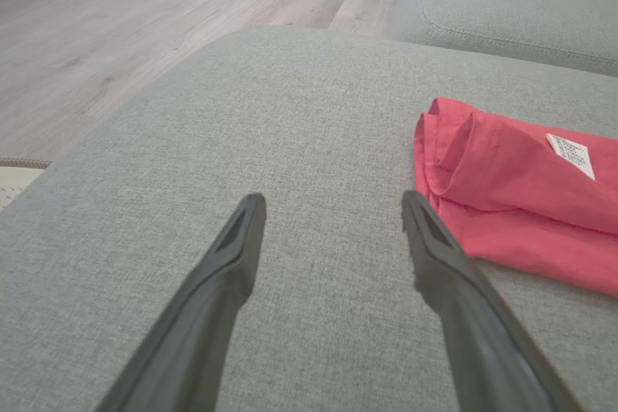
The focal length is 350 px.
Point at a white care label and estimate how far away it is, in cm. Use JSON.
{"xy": [578, 152], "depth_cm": 19.9}
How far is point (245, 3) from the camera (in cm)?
148.9
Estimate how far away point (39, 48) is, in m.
1.063
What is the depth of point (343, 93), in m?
0.280
